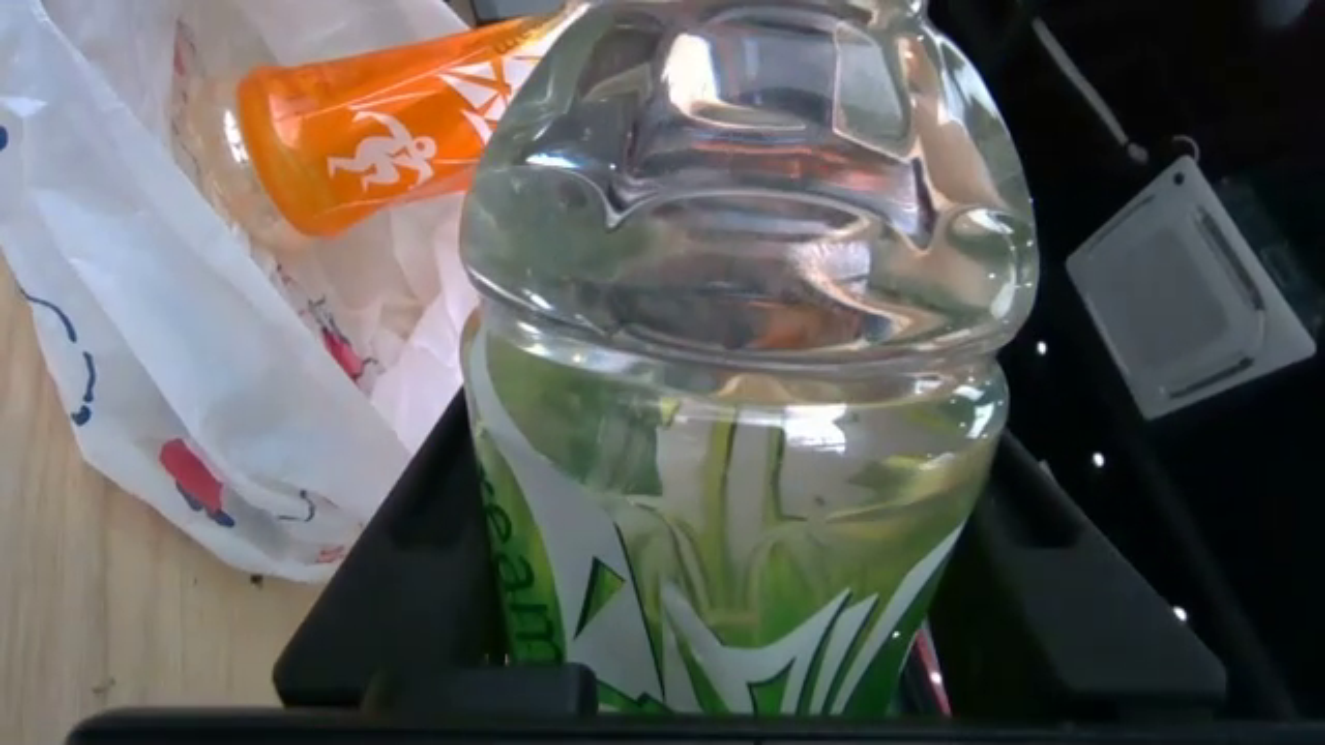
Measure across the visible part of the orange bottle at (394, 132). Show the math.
Actual span ≈ 5.9 cm
Edges: (378, 52), (409, 200)
Span in pixels = sqrt((409 - 378)^2 + (200 - 52)^2) = 151 px
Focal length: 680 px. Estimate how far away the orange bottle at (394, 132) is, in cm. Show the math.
Distance = focal length * actual span / span in pixels = 680 * 5.9 / 151 = 26.6 cm
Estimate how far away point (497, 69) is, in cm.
26.9
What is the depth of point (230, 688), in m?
0.189
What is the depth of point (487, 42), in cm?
27.2
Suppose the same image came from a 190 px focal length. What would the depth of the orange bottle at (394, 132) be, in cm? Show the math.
Distance = focal length * actual span / span in pixels = 190 * 5.9 / 151 = 7.4 cm
